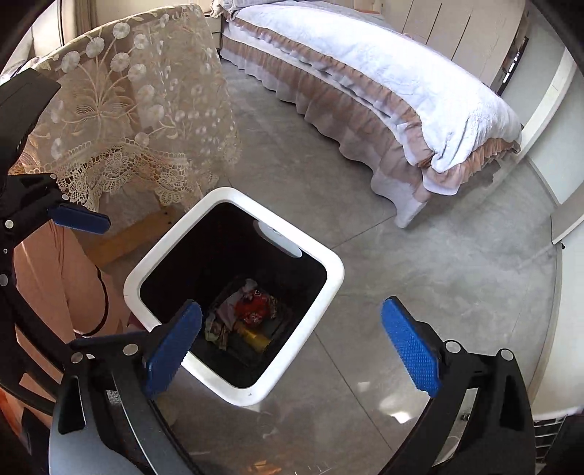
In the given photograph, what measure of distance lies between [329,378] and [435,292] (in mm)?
408

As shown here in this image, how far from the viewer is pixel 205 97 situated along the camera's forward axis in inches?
13.52

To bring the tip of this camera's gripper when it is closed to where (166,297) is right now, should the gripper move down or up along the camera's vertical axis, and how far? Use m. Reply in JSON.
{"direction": "down", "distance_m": 0.047}

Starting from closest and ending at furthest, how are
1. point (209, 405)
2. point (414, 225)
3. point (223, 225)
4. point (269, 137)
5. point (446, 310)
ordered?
point (223, 225)
point (209, 405)
point (446, 310)
point (414, 225)
point (269, 137)

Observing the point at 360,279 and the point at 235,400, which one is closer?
the point at 235,400

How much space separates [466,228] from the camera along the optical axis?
72.7 cm

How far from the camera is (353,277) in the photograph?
0.570 metres

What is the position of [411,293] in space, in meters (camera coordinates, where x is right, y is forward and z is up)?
(0.341, 0.565, -0.153)

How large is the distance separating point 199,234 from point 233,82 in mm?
1209

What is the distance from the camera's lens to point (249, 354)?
16.84 inches

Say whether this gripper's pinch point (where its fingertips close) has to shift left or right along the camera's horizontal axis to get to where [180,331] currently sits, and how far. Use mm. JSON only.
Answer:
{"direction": "left", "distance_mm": 49}

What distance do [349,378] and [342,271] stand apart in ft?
1.177

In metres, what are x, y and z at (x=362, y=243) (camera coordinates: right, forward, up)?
(0.202, 0.622, -0.011)

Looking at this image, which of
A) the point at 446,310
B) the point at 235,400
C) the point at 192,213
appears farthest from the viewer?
the point at 446,310

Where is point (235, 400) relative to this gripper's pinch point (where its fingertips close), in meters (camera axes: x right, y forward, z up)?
(-0.055, 0.043, -0.119)

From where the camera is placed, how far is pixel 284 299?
0.463 metres

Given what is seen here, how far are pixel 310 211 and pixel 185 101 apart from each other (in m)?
0.450

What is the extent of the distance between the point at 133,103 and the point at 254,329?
1.514ft

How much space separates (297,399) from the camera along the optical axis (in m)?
0.416

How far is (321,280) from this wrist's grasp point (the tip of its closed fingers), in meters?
0.166

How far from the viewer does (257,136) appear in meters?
0.798

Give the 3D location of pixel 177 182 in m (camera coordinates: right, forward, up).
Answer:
(-0.176, 0.310, 0.089)

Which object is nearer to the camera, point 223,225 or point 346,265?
point 223,225

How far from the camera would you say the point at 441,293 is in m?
0.576

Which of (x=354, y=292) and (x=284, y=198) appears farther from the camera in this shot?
(x=284, y=198)

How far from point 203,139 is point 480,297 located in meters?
0.986

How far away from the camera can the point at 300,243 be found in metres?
0.272
